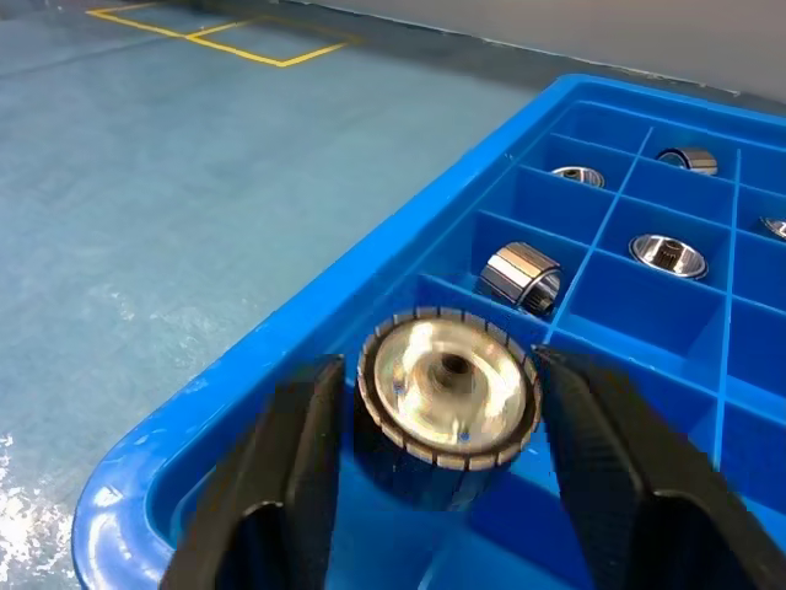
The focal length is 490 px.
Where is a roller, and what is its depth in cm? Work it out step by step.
Position in the image: (448, 398)
Edges: (443, 509), (451, 309)
Size in the image = √((451 - 443)² + (509 - 309)²) = 200 px
True size ≈ 4.3 cm
Depth = focal length · true size / size in the image = 490 · 4.3 / 200 = 10.5 cm
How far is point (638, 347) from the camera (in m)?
0.194
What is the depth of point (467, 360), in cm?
10.3
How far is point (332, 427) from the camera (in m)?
0.097
